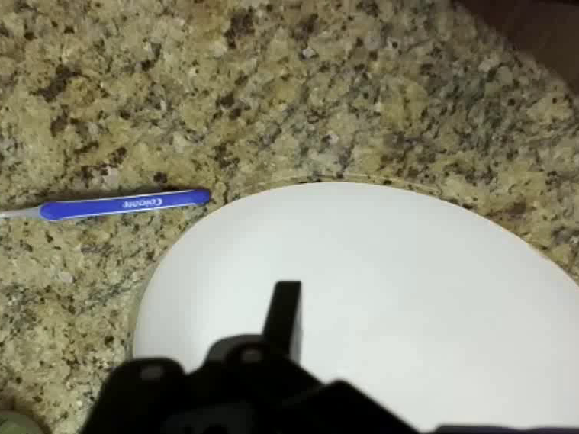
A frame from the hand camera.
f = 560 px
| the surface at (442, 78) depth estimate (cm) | 35 |
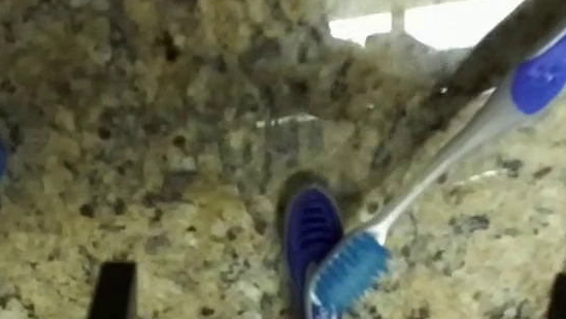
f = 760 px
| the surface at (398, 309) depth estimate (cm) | 23 |
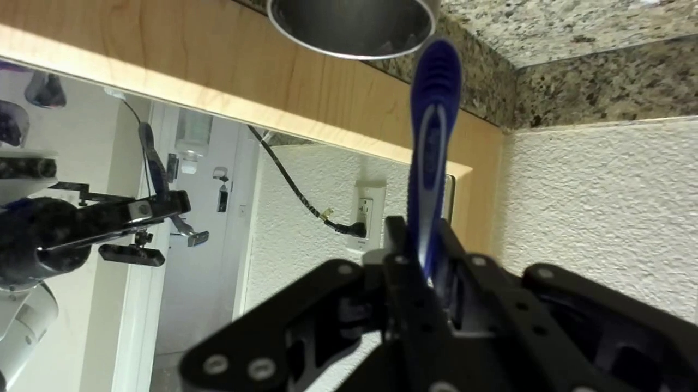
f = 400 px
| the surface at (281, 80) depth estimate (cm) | 25 |
